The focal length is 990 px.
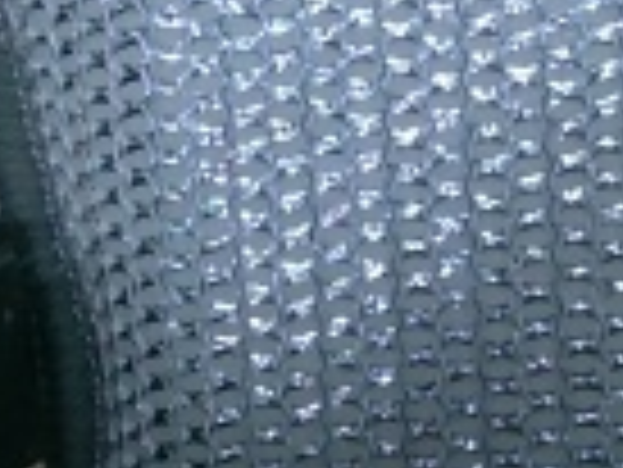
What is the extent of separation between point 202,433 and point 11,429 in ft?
0.054

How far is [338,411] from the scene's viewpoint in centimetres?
8.0

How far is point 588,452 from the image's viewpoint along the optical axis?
78 mm

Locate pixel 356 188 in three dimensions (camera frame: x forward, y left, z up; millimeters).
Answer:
(79, -4, 4)

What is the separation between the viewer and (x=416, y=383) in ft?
0.259

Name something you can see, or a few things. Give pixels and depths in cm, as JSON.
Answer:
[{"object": "insole", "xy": [466, 215], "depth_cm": 7.8}]

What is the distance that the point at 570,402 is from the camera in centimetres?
7.8

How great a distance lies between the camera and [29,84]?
83mm

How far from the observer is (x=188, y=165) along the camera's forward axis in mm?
80

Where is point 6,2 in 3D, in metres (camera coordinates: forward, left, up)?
(0.085, 0.026, 0.020)

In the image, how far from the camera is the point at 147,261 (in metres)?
0.082

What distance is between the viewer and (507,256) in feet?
0.257

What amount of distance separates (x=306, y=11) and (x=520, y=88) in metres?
0.018
